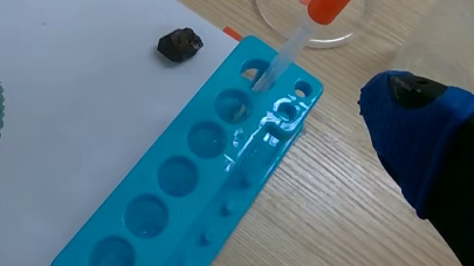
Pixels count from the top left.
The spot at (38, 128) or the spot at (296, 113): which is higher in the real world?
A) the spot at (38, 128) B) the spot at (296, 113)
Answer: B
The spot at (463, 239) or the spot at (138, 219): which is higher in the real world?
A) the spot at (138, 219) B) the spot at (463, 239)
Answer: B
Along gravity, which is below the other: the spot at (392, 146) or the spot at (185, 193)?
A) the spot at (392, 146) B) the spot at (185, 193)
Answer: B
